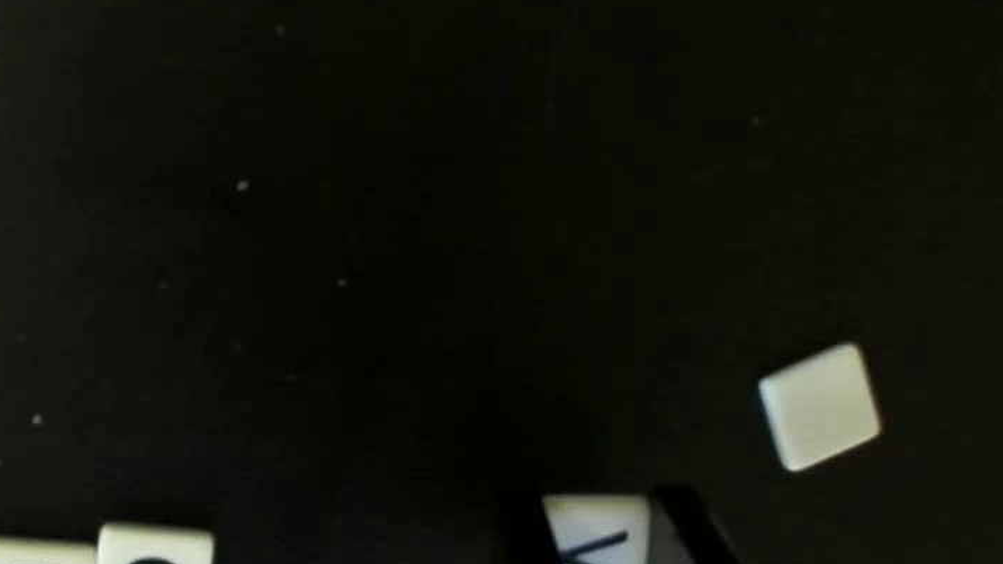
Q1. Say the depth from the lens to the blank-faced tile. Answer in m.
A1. 0.193m.

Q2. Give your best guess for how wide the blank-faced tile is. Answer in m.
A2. 0.022m.

